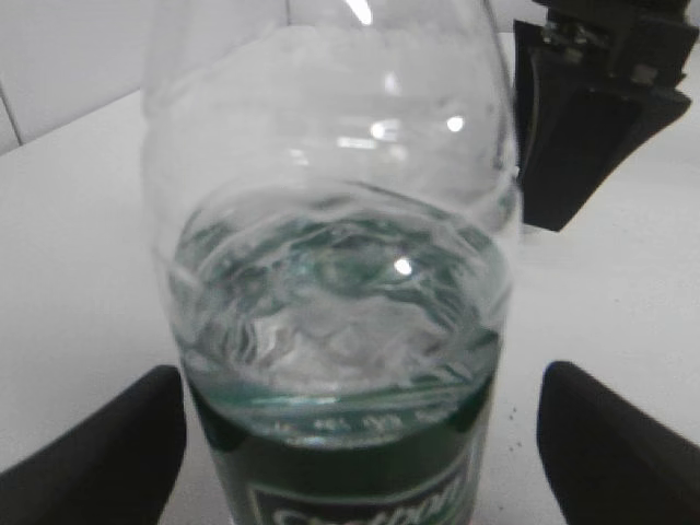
> does the spot at <605, 296> sit further than 51 cm away from the lens
Return a boolean.
False
> Q: distance between the spot at <185, 438> and the spot at <614, 466>? Answer in centimeters.
Around 8.5 cm.
> Identify the one closer to the camera: the spot at <614, 466> or the spot at <79, 349>.
The spot at <614, 466>.
